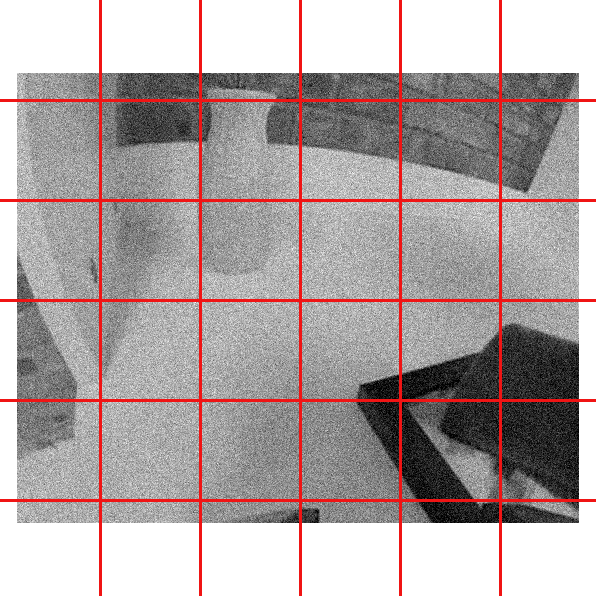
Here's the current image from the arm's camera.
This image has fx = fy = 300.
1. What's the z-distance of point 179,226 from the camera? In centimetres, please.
33cm
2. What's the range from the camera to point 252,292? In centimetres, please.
23cm
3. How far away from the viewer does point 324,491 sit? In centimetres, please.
11cm
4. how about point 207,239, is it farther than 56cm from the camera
no
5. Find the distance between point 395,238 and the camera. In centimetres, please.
35cm
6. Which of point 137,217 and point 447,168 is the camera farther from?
point 447,168
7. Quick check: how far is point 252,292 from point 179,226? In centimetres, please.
15cm
